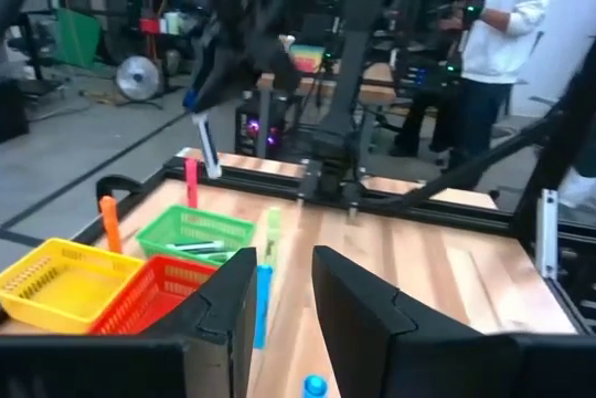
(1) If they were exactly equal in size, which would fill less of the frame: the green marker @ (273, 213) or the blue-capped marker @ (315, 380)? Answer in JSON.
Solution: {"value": "the green marker"}
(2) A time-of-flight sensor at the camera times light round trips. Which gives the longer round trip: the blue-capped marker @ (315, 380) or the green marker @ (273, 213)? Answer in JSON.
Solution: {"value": "the green marker"}
